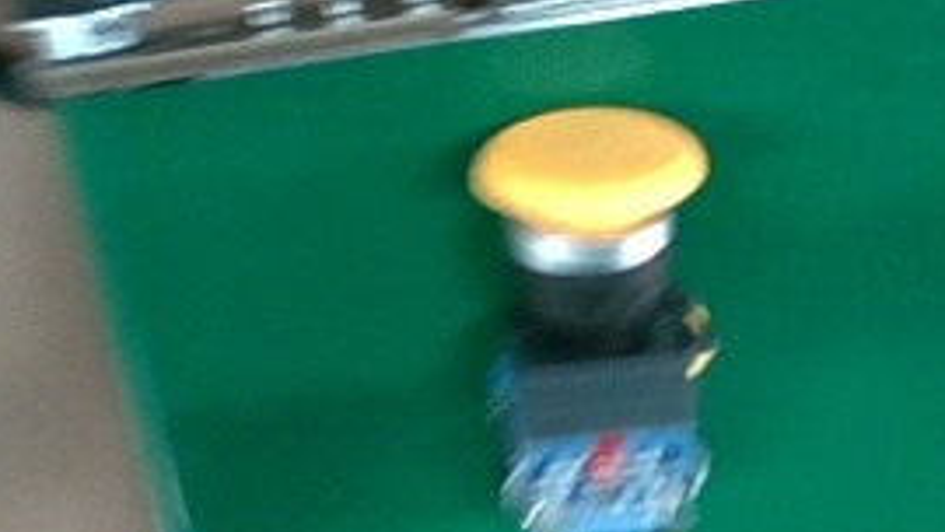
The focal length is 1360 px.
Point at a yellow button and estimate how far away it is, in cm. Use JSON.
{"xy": [593, 173], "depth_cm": 24.3}
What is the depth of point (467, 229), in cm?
26.1
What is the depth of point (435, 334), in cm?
26.7
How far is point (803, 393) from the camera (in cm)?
27.3
